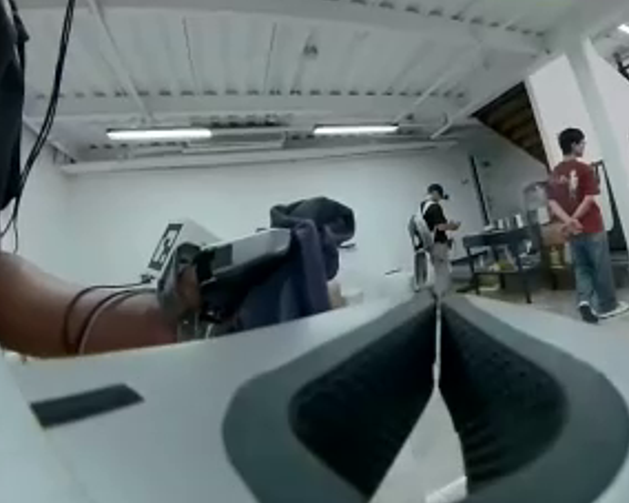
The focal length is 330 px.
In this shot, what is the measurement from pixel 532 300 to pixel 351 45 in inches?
132.14

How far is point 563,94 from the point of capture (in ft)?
10.03

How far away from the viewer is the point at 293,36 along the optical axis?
2608 millimetres

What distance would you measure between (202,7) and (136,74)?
1505 mm

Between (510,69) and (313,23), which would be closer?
(313,23)

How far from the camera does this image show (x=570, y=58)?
2281mm

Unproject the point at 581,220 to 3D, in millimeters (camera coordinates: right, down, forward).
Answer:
(2037, -104, 2095)

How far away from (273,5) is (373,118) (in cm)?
246.7

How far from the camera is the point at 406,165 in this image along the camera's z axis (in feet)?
17.11

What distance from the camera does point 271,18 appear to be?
204.7 centimetres

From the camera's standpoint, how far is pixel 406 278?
505.1 centimetres

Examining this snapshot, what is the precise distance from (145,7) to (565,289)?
4.77m

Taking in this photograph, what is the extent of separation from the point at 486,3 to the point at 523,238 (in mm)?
2621

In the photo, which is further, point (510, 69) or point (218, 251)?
point (510, 69)

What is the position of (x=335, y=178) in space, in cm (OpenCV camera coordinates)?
(29.3, -109.1, 512.5)

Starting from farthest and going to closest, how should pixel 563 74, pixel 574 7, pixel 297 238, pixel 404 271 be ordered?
1. pixel 404 271
2. pixel 563 74
3. pixel 574 7
4. pixel 297 238

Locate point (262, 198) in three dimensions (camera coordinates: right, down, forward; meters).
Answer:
(-0.765, -0.741, 5.039)

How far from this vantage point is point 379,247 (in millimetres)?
5166

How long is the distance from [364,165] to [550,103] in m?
2.96

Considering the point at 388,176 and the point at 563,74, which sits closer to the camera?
the point at 563,74

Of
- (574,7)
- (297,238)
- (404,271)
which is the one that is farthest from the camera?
(404,271)

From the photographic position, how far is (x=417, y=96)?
3.98m

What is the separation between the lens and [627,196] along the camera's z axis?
2.17 meters
